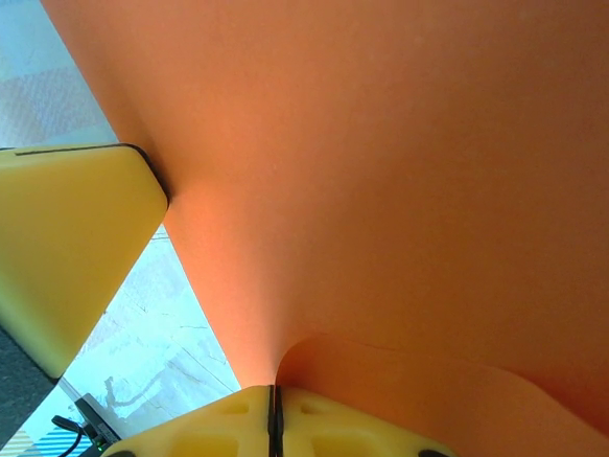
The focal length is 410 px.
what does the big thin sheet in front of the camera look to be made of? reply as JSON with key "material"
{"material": "paper"}
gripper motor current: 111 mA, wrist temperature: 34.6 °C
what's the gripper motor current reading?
The gripper motor current is 111 mA.
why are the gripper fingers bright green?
They're yellow, not green.
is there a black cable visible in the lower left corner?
Yes, there's one there.
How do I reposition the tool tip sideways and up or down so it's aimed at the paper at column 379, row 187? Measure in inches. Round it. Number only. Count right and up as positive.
+0, +2
